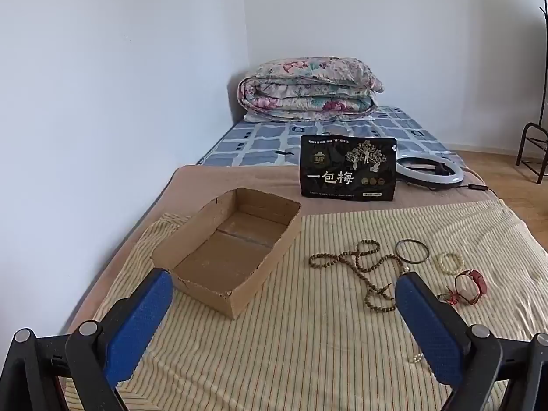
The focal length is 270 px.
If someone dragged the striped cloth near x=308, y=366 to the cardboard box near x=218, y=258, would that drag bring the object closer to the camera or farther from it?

farther

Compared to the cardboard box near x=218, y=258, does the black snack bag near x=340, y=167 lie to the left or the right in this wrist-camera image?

right

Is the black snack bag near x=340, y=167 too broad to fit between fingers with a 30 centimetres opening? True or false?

False

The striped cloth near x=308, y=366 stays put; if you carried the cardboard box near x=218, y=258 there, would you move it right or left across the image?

right

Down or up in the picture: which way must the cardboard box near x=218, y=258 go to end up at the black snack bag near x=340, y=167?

up

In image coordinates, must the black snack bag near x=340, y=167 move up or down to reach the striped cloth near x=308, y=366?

down

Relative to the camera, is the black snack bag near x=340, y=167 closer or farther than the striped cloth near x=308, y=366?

farther

